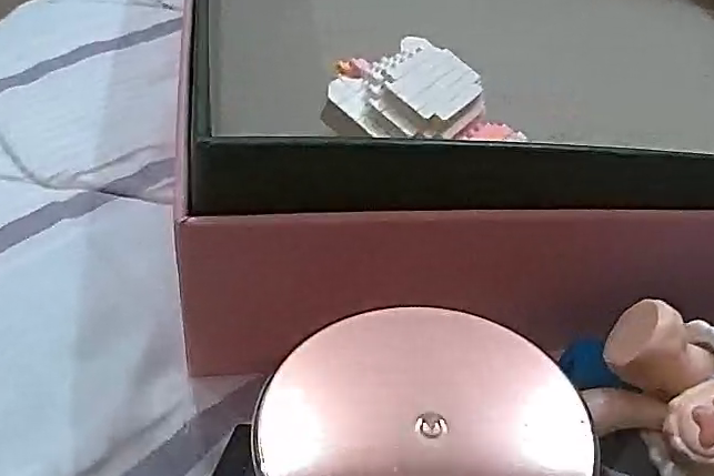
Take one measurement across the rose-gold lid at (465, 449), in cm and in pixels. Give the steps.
Physical size: about 4.5 cm
Opposite edges: (254, 449), (595, 449)
Size in pixels = 595 - 254 = 341 px
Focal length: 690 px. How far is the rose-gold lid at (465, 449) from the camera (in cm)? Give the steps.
Depth = focal length * physical size / size in pixels = 690 * 4.5 / 341 = 9.1 cm
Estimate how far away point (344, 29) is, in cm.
23.0
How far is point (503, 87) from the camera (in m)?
0.225
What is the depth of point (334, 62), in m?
0.214
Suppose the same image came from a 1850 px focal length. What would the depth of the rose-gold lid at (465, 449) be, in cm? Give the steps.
Depth = focal length * physical size / size in pixels = 1850 * 4.5 / 341 = 24.4 cm
